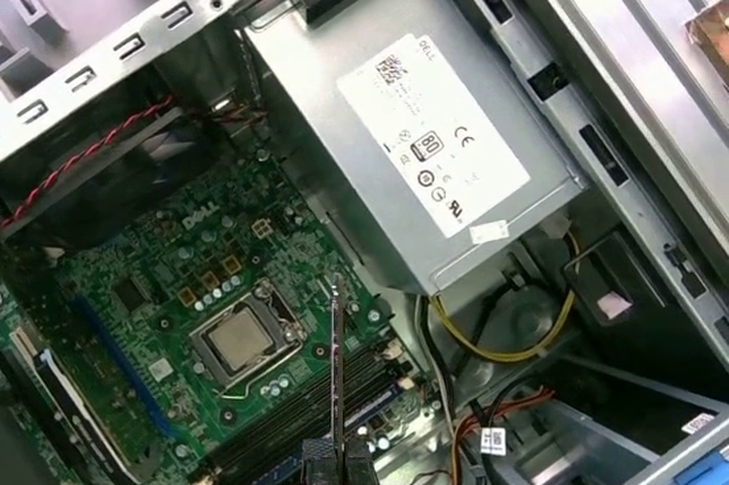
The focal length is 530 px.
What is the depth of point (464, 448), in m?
0.330
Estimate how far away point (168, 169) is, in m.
0.271
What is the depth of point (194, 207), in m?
0.352
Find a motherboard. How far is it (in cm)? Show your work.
Pixel: (157, 356)
Edges: (15, 412), (359, 279)
Size in the image = √((359 − 15)² + (412 − 279)²) = 369 px
Physical size ≈ 24.7 cm
Distance = focal length × physical size / size in the image = 530 × 24.7 / 369 = 35.5 cm
